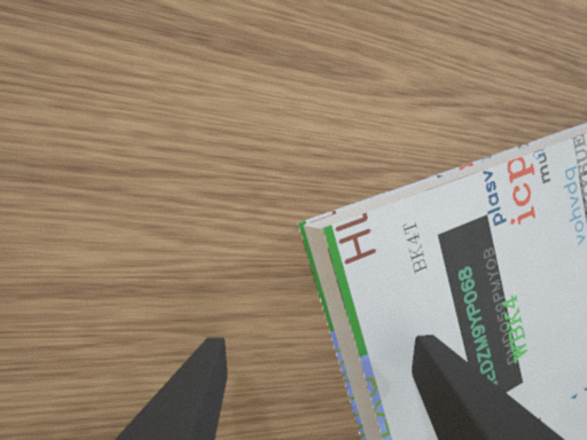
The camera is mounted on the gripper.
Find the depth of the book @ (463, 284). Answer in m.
roughly 0.135 metres
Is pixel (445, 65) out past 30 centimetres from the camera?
no
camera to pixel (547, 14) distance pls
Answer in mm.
roughly 175 millimetres
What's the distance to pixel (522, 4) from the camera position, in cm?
roughly 17.0 centimetres
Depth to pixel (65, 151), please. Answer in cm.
roughly 11.5 centimetres
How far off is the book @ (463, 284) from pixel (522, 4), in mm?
roughly 140 millimetres
